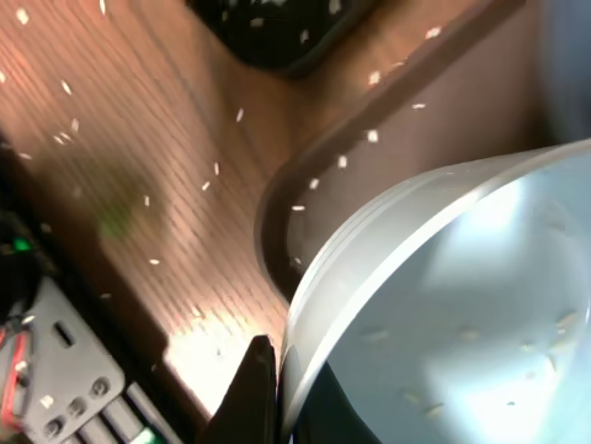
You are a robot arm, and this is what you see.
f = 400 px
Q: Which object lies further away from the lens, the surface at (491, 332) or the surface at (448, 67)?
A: the surface at (448, 67)
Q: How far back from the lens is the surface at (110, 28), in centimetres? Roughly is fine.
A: 23 cm
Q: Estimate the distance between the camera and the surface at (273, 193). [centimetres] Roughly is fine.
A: 22 cm
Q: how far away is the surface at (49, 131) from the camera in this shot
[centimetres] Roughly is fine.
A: 24 cm
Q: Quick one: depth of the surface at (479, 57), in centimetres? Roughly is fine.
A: 20 cm
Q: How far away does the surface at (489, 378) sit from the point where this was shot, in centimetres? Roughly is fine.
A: 14 cm
